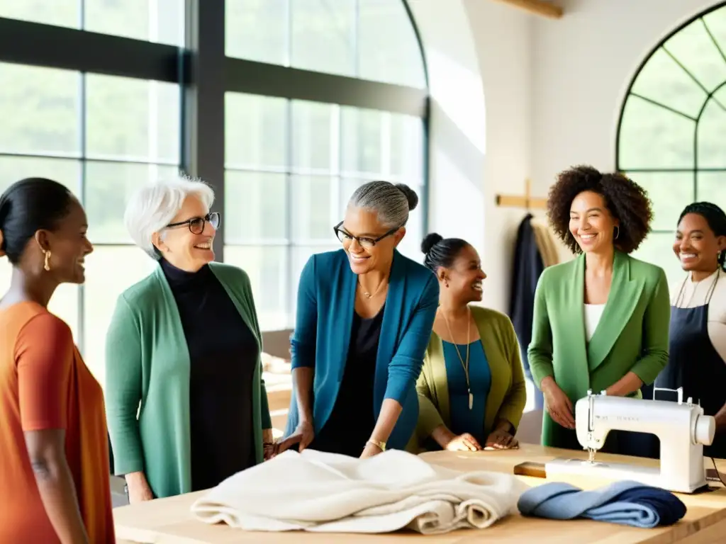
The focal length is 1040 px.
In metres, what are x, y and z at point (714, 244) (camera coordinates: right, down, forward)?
(1.34, -0.10, 3.99)

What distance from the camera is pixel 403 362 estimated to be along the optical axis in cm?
290

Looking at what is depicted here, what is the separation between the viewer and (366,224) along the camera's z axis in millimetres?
2877

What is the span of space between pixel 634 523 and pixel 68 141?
3.08 m

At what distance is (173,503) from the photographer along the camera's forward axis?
246 cm

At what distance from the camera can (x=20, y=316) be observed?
5.68ft

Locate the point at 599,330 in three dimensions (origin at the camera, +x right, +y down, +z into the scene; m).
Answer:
(0.76, 0.19, 3.36)

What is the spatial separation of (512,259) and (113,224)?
2.95 metres

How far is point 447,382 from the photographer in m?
3.40

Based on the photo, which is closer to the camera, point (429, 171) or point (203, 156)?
point (203, 156)

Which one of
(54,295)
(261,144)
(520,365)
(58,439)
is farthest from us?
(261,144)

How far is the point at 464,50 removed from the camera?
6.44 m

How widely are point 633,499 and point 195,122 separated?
314cm

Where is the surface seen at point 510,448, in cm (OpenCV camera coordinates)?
(46, 55, 323)

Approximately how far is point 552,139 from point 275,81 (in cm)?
220

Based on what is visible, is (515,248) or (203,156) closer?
(203,156)

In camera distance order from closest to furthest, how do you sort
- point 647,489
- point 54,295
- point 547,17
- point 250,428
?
point 647,489, point 250,428, point 54,295, point 547,17

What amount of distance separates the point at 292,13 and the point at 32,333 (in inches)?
167

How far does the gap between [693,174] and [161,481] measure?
185 inches

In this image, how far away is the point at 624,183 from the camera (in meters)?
3.42

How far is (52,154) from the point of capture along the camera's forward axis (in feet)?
14.6

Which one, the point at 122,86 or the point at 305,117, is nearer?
the point at 122,86

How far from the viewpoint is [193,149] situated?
4.93m
